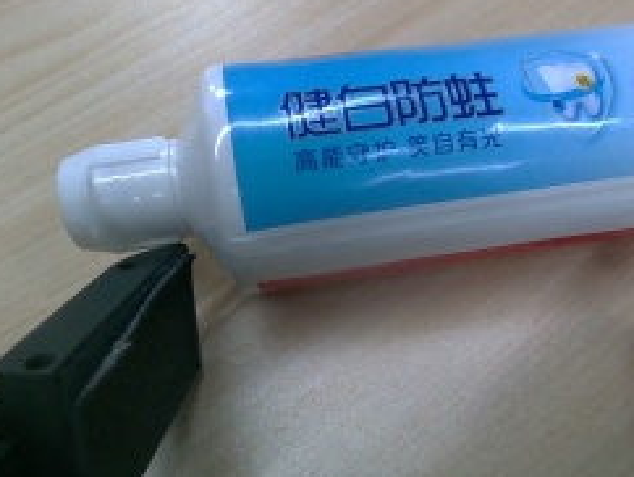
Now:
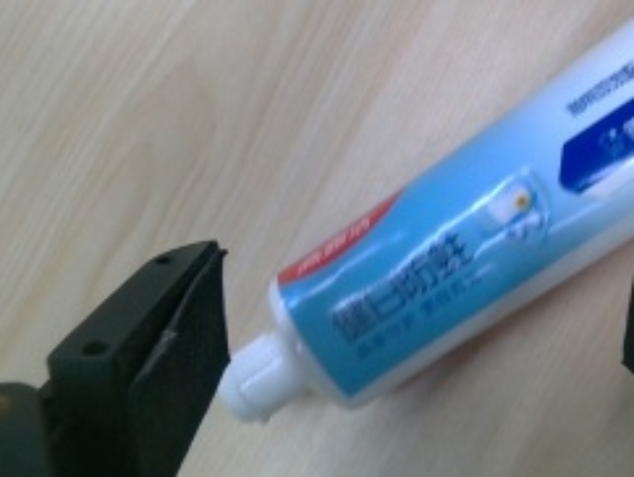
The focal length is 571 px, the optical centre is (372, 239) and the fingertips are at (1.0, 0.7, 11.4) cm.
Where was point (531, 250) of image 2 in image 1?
[578, 135]
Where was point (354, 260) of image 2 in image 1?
[347, 57]
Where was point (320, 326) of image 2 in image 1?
[260, 103]
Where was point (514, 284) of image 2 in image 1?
[539, 180]
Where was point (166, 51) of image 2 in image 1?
out of view
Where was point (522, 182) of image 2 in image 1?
[590, 64]
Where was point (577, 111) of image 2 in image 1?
out of view
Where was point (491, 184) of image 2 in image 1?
[551, 50]
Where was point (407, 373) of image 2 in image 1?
[358, 238]
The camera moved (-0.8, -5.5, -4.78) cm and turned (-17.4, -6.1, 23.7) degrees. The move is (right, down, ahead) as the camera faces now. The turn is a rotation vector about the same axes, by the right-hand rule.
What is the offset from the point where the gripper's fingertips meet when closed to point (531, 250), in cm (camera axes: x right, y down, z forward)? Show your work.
In image 1: (578, 135)
Lens distortion: small
With the camera's turn undone = (578, 135) rotated by (17.4, 6.1, -23.7) degrees = (571, -173)
Shift in y = -173 − 250 = -423 px
Pixels from centre = -173 − 239 = -412 px
Depth = (focal length × move down − pixels from centre × move ahead) ÷ shift = (571 × (-5.5) − (-412) × (-4.78)) ÷ (-423) = (-3140.5 − 1969.36) ÷ (-423) = -5109.86 ÷ (-423) = 12.1 cm
Right of the camera = (x − centre x) × depth ÷ focal length = (531 − 372) × 12.1 ÷ 571 = 3.4 cm
Down from the camera = (y − centre y) × depth ÷ focal length = (250 − 239) × 12.1 ÷ 571 = 0.2 cm
From the fingertips = (right, down, depth) − fingertips = (3.4, 0.2, 12.1) − (1.0, 0.7, 11.4) = (2.4, -0.5, 0.7) cm
Would closing now pinch that exact spot? maybe
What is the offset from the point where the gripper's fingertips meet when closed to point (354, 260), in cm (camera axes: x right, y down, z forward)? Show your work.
In image 1: (347, 57)
Lens distortion: small
With the camera's turn undone = (347, 57) rotated by (17.4, 6.1, -23.7) degrees = (286, -136)
Shift in y = -136 − 260 = -396 px
Pixels from centre = -136 − 239 = -375 px
Depth = (focal length × move down − pixels from centre × move ahead) ÷ shift = (571 × (-5.5) − (-375) × (-4.78)) ÷ (-396) = (-3140.5 − 1792.5) ÷ (-396) = -4933 ÷ (-396) = 12.5 cm
Right of the camera = (x − centre x) × depth ÷ focal length = (354 − 372) × 12.5 ÷ 571 = -0.4 cm
Down from the camera = (y − centre y) × depth ÷ focal length = (260 − 239) × 12.5 ÷ 571 = 0.5 cm
From the fingertips = (right, down, depth) − fingertips = (-0.4, 0.5, 12.5) − (1.0, 0.7, 11.4) = (-1.4, -0.2, 1.1) cm
Would closing now pinch that exact spot? maybe
